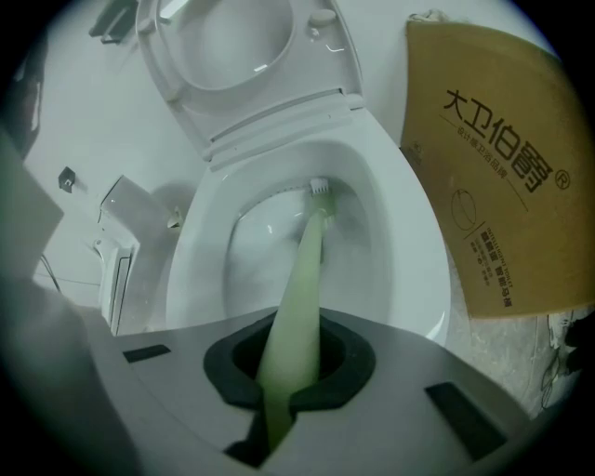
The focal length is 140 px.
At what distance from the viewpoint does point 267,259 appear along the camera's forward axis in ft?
1.067

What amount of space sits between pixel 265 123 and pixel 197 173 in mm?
549

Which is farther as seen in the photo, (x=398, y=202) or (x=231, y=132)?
(x=231, y=132)

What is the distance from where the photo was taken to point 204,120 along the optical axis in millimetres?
217

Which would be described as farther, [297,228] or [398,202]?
[297,228]

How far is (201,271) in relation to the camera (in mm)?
190

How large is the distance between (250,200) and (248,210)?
31mm

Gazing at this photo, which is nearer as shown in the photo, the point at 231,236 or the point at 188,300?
the point at 188,300

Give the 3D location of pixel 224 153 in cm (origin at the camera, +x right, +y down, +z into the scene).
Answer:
(-14.8, -17.0, 25.0)

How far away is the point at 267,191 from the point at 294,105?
186 mm

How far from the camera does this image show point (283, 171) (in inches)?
10.21

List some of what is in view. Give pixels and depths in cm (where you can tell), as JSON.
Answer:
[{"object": "brown cardboard box", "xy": [507, 178]}, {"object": "toilet brush", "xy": [299, 289]}, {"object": "bowl", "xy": [409, 252], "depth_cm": 9.0}]

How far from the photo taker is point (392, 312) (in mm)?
80

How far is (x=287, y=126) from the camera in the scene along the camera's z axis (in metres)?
0.210

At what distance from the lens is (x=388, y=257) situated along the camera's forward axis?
0.101 m

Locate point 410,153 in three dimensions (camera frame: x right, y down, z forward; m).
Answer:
(0.516, -0.368, 0.474)

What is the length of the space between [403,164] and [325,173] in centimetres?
13.9

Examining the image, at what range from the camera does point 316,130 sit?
7.73 inches
